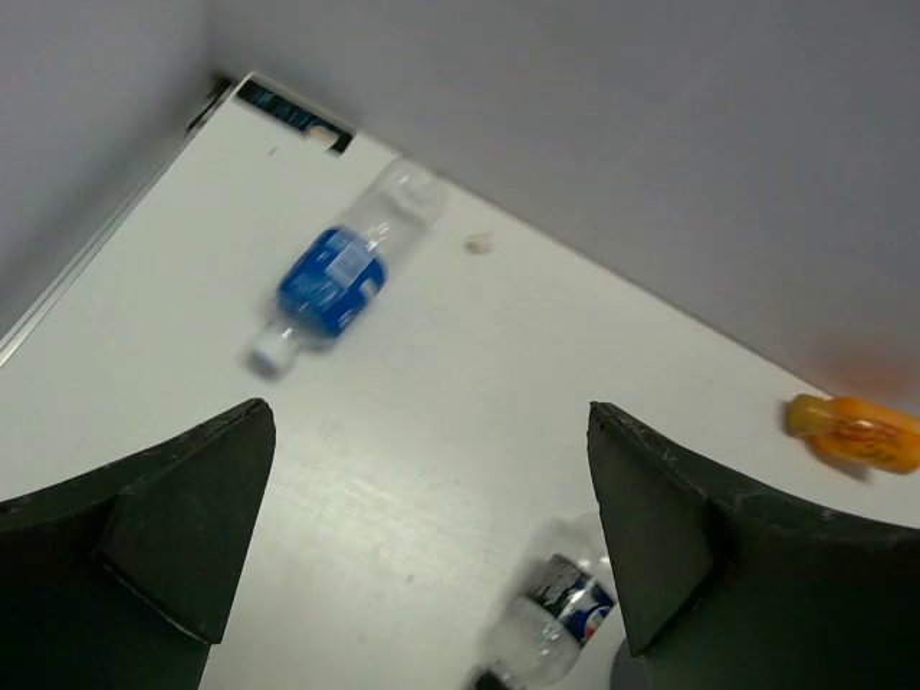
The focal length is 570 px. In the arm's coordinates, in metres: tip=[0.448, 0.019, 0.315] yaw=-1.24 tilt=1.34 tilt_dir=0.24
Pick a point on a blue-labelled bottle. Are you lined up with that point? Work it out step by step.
Blue-labelled bottle: pixel (347, 266)
Where the gripper would land if lowered straight down: (296, 537)
Error right in the image ≈ 0.008 m
Error up in the image ≈ 0.187 m
Image right, in the arm's axes = (cos(yaw), sin(yaw)) = (cos(-1.24), sin(-1.24)) = (0.325, -0.946)
Image up, in the arm's axes = (-sin(yaw), cos(yaw)) = (0.946, 0.325)
Move = error right · image right + error up · image up = 0.008 · (0.325, -0.946) + 0.187 · (0.946, 0.325) = (0.180, 0.053) m
New position = tip + move = (0.448, 0.019) + (0.180, 0.053) = (0.628, 0.072) m
Length of the move = √(0.180² + 0.053²) = 0.188 m
Lined up (within 0.02 m)? 0.188 ≥ 0.02, so no
